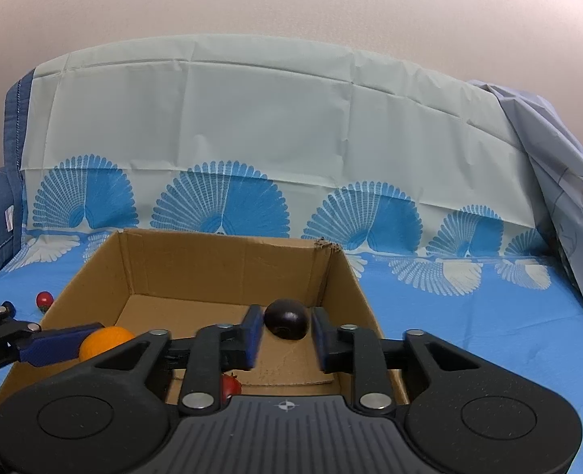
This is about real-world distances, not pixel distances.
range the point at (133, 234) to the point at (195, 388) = 13.3 inches.
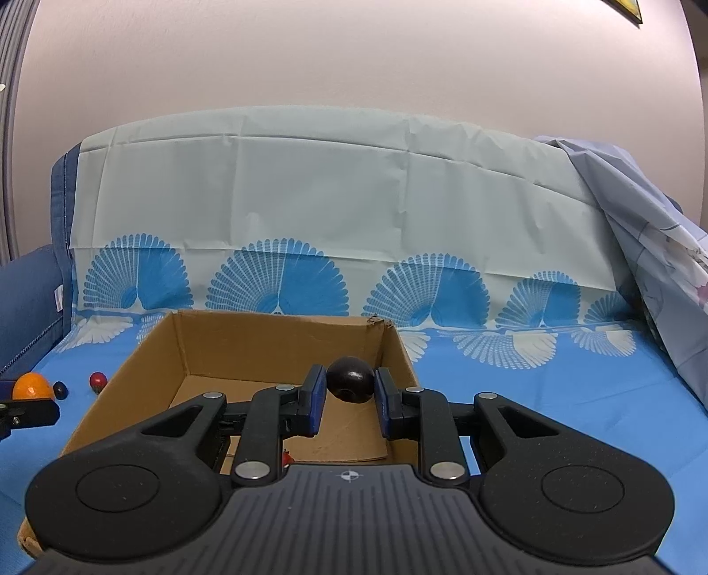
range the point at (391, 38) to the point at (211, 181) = 22.0 inches.
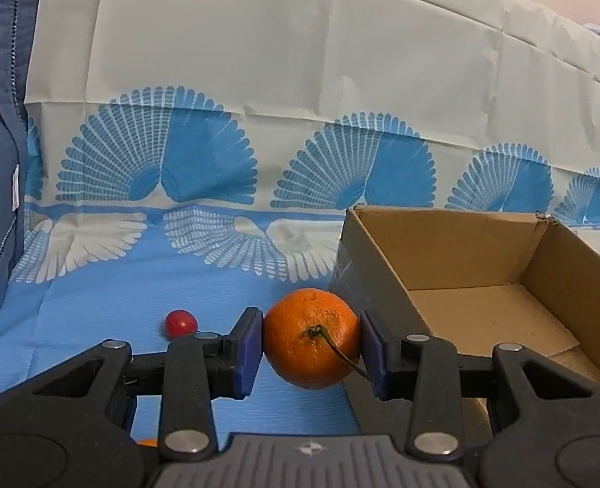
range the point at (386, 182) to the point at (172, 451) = 24.5 inches.
